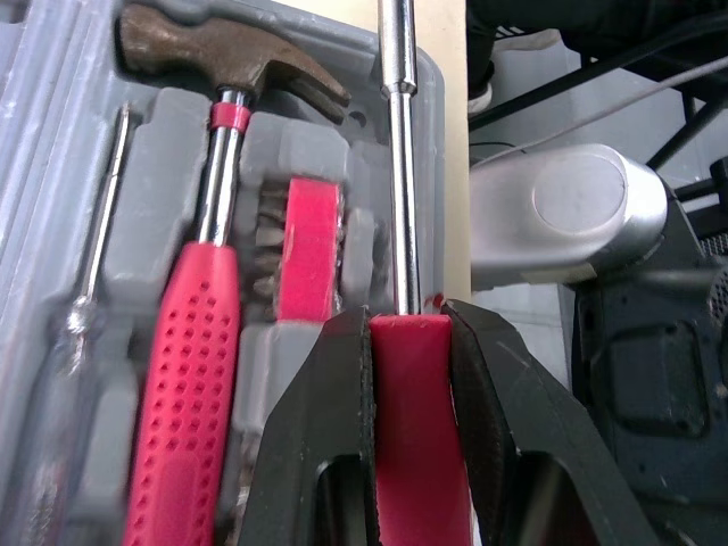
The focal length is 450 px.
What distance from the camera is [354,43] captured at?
0.511 ft

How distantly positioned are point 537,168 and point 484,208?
0.151ft

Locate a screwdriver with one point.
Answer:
(399,193)

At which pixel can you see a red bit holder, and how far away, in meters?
(311, 243), 0.129 meters

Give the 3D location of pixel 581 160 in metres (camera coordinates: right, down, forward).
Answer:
(0.143, -0.076, 0.295)

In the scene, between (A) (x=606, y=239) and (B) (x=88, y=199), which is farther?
(A) (x=606, y=239)

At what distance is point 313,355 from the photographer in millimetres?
76

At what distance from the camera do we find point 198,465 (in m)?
0.108

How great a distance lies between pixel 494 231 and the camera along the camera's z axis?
30.3 cm

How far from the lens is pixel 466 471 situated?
82 mm

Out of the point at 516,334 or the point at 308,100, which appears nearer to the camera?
the point at 516,334

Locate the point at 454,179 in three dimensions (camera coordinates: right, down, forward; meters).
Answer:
(0.033, -0.036, 0.168)

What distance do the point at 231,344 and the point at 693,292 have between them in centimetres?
26.5

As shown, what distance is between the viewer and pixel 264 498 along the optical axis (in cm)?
5.4

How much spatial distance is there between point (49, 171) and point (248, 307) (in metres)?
0.064

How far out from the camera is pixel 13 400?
0.340 ft

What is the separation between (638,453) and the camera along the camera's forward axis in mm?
253

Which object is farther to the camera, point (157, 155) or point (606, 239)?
point (606, 239)

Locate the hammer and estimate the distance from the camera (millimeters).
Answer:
[193, 330], 113 millimeters
